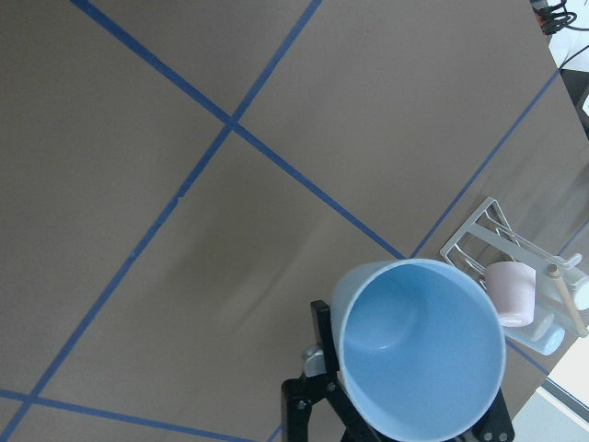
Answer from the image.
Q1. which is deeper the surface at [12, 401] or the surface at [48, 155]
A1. surface at [12, 401]

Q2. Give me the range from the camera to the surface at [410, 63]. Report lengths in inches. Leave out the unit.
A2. 21.9

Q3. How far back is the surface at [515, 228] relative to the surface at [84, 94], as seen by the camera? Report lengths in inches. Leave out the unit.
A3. 16.8

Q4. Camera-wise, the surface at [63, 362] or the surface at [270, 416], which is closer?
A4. surface at [63, 362]

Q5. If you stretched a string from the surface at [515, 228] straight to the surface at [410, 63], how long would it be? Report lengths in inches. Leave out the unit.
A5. 17.5

